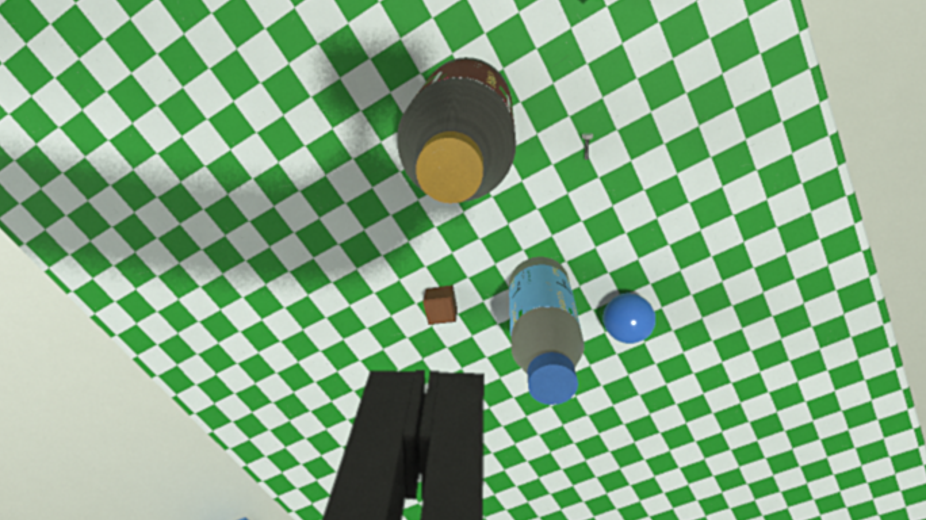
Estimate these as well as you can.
Query: Is it an upward or downward move in the gripper's image to point at the bottle located at (459, 123)?
A. down
B. up
Result: B
Query: How much left-right adjustment before the fingers are lined up with the bolt?
A. left by 8 centimeters
B. right by 8 centimeters
Result: B
Query: How far is the block located at (440, 305) from me, looking through this camera?
A. 96 centimeters
B. 44 centimeters
C. 208 centimeters
Result: B
Query: Ignoring left-right and up-down, how far ahead of the fingers along the gripper's axis is the ball?
A. 60 centimeters
B. 28 centimeters
C. 126 centimeters
Result: B
Query: In the approach direction, what's the distance between the fingertips and the bolt?
A. 4 centimeters
B. 7 centimeters
C. 15 centimeters
D. 31 centimeters
Result: D
Query: What is the Euclidean distance from the gripper fingertips to the bottle located at (544, 329)?
A. 25 centimeters
B. 12 centimeters
C. 6 centimeters
Result: A
Query: Given the gripper's current pointing direction, how far ahead of the fingertips is the surface at (433, 268)?
A. 19 centimeters
B. 11 centimeters
C. 32 centimeters
D. 56 centimeters
Result: C
Query: Do we move right or left to line up with the ball?
A. right
B. left
Result: A
